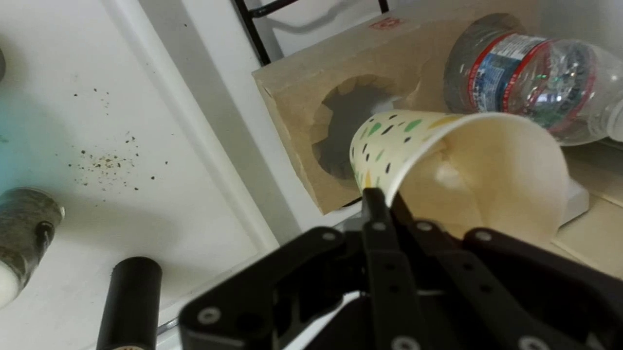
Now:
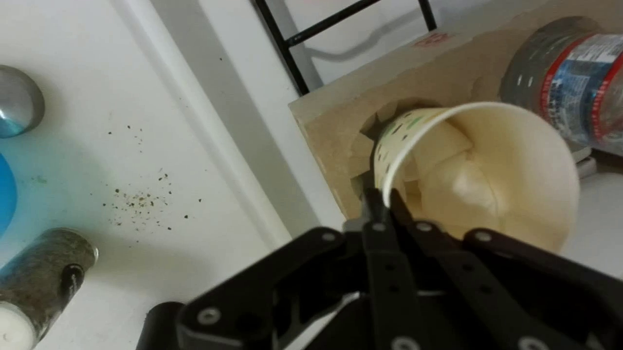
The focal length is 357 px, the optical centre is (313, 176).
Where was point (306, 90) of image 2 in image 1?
[268, 60]
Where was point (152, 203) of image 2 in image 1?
[118, 164]
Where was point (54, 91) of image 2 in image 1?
[14, 50]
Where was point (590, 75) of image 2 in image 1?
[504, 68]
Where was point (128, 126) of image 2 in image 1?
[94, 89]
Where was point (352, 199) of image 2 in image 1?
[312, 163]
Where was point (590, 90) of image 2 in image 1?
[504, 81]
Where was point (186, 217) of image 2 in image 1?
[152, 178]
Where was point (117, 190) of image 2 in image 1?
[83, 152]
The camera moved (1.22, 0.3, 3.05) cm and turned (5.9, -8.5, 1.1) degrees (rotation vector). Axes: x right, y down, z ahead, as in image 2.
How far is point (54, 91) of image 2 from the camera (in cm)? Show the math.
Same point in image 1: (14, 50)
Lens distortion: small
Without the rotation = (14, 50) rotated by (-5.9, 8.5, -1.1) degrees = (99, 105)
Shift in x = 99 − 54 = 45 px
Pixels from centre = 99 − 313 = -214 px
Depth = (focal length × move right − pixels from centre × move ahead) / shift = (357 × 1.22 − (-214) × 3.05) / 45 = (435.54 − (-652.7)) / 45 = 1088.24 / 45 = 24.2 cm
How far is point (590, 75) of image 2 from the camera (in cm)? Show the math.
Same point in image 1: (504, 68)
Lens distortion: small
Without the rotation = (504, 68) rotated by (-5.9, 8.5, -1.1) degrees = (570, 94)
Shift in x = 570 − 590 = -20 px
Pixels from centre = 570 − 313 = 257 px
Depth = (focal length × move right − pixels from centre × move ahead) / shift = (357 × 1.22 − 257 × 3.05) / (-20) = (435.54 − 783.85) / (-20) = -348.31 / (-20) = 17.4 cm
